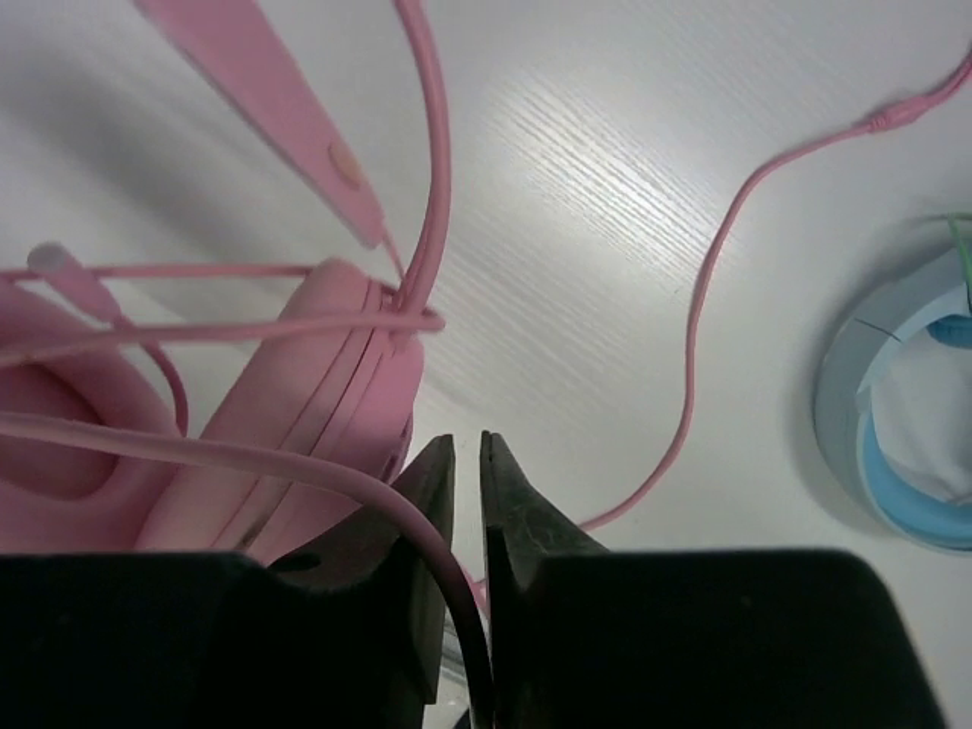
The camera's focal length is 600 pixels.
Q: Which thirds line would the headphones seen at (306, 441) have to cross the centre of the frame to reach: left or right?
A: right
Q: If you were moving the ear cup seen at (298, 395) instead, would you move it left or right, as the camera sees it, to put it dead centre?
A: right
